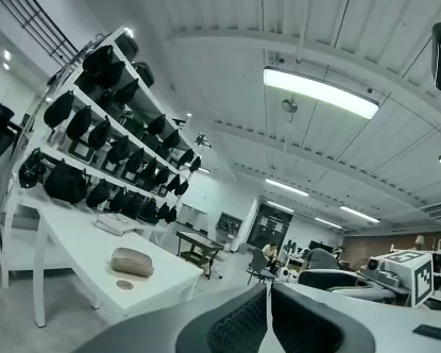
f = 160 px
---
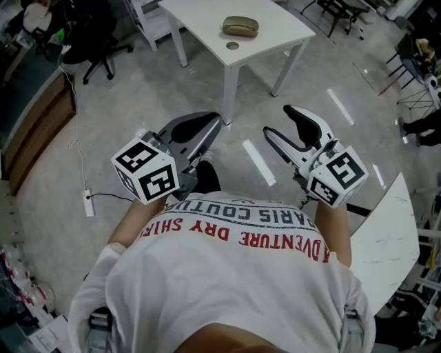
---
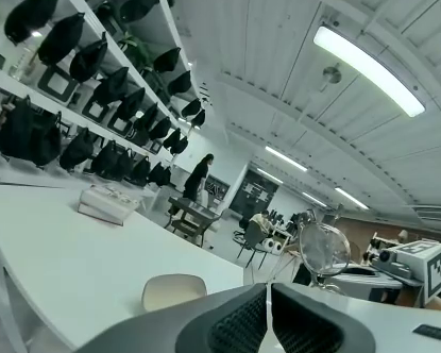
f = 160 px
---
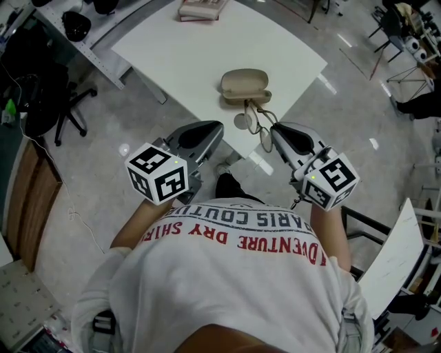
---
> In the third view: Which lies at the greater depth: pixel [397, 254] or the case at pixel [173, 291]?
Of pixel [397, 254] and the case at pixel [173, 291], the more remote from the camera is the case at pixel [173, 291].
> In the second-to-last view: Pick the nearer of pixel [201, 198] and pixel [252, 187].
Comparing pixel [201, 198] with pixel [252, 187], the nearer to the camera is pixel [201, 198].
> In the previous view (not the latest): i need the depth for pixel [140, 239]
The z-distance from the camera to pixel [140, 239] is 1.8 ft.
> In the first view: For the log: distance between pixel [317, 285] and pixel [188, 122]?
Taking depth into account, pixel [317, 285] and pixel [188, 122] are 10.5 ft apart.
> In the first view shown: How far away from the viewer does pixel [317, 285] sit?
Along the camera's viewing axis, pixel [317, 285] is 0.5 ft out.
